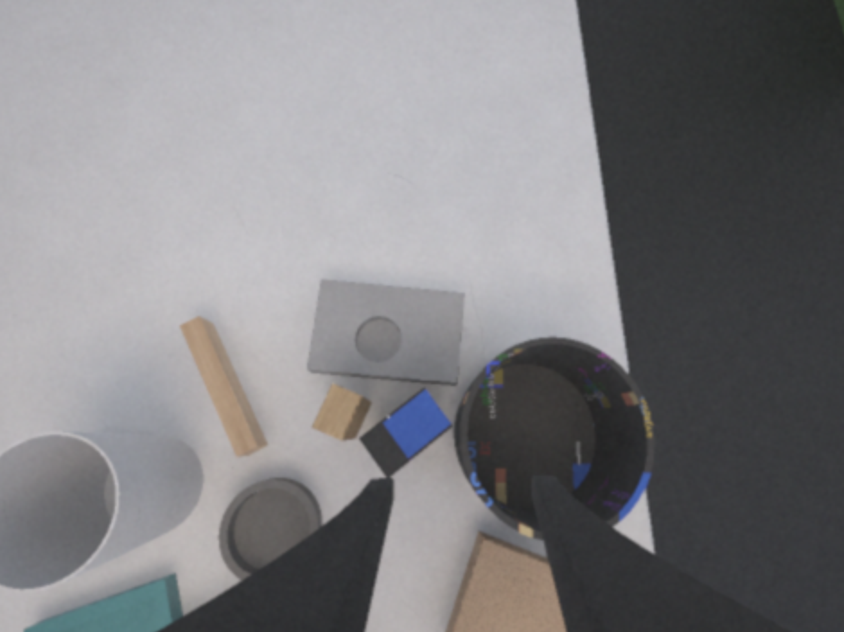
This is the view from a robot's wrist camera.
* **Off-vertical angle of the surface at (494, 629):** 90 degrees
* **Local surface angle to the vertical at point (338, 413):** 90 degrees
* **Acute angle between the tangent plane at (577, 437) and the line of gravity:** 90 degrees
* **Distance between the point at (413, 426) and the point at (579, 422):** 13.7 centimetres
